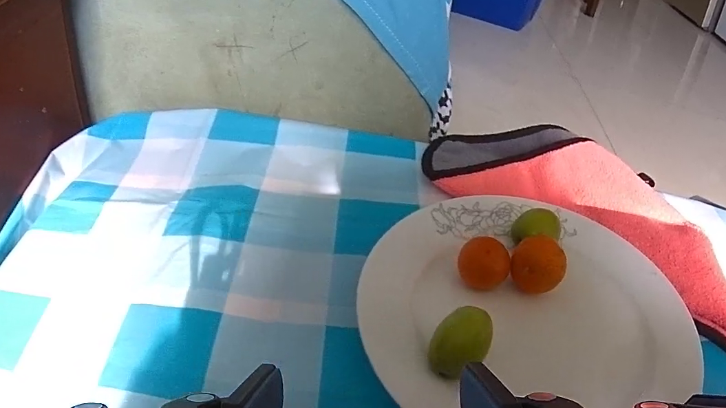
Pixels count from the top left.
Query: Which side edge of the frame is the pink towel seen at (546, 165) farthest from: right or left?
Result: left
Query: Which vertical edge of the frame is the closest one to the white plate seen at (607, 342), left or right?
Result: right
